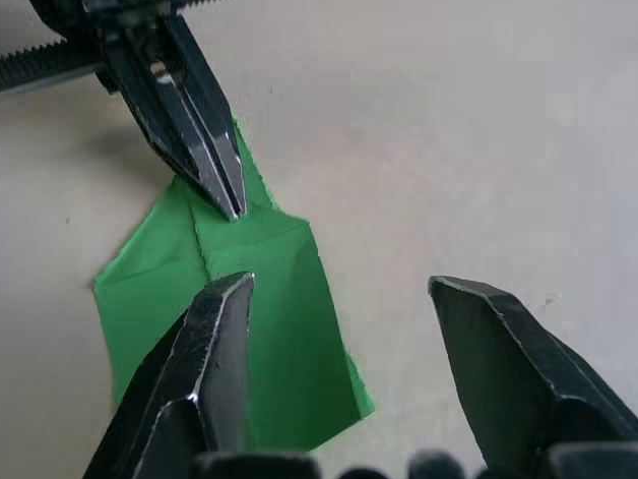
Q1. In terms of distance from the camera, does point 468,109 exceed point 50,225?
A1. Yep

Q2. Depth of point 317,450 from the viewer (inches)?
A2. 4.5 in

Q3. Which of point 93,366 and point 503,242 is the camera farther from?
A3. Point 503,242

